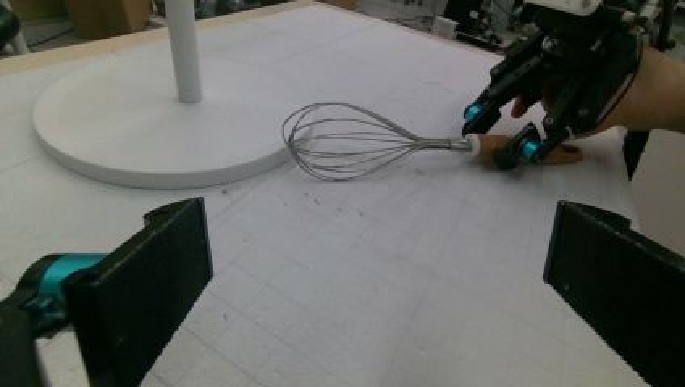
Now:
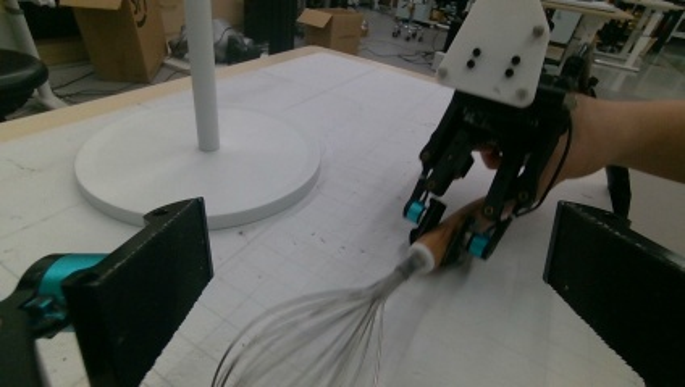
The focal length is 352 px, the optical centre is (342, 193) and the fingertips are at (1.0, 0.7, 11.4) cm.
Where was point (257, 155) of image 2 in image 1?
[244, 109]
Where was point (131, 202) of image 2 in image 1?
[100, 156]
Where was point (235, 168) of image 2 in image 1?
[218, 122]
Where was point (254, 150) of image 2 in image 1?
[240, 103]
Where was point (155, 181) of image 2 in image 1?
[128, 134]
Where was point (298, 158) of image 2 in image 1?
[289, 113]
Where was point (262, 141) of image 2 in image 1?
[250, 93]
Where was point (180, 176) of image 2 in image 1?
[156, 129]
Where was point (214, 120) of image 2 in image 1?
[195, 69]
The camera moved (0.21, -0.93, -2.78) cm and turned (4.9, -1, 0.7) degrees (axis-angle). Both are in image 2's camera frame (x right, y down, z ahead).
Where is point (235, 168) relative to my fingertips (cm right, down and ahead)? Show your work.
Same point in image 1: (218, 122)
Lens distortion: small, but the shift is too small to rely on once the turn is undone
Depth ≈ 30.5 cm
Right of the camera = (x - centre x) * depth / focal length = (235 - 342) * 30.5 / 352 = -9.3 cm
Down from the camera = (y - centre y) * depth / focal length = (168 - 193) * 30.5 / 352 = -2.2 cm
From the fingertips = (right, down, depth) - fingertips = (-9.3, -2.2, 30.5) - (1.0, 0.7, 11.4) = (-10.3, -2.9, 19.1) cm
Would closing now pinch that exact spot? no
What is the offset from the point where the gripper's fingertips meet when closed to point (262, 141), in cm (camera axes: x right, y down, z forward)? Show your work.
Same point in image 1: (250, 93)
Lens distortion: small
Corrected for the turn = (250, 93) rotated by (-4.9, 1, -0.7) degrees = (257, 126)
Disparity in y = 126 - 141 = -15 px
Pixels from centre = 126 - 193 = -67 px
Depth = (focal length * move down - pixels from centre * move ahead) / disparity = (352 * (-0.93) - (-67) * (-2.78)) / (-15) = (-327.36 - 186.26) / (-15) = -513.62 / (-15) = 34.2 cm
Right of the camera = (x - centre x) * depth / focal length = (262 - 342) * 34.2 / 352 = -7.8 cm
Down from the camera = (y - centre y) * depth / focal length = (141 - 193) * 34.2 / 352 = -5.1 cm
From the fingertips = (right, down, depth) - fingertips = (-7.8, -5.1, 34.2) - (1.0, 0.7, 11.4) = (-8.8, -5.8, 22.8) cm
Would closing now pinch that exact spot? no
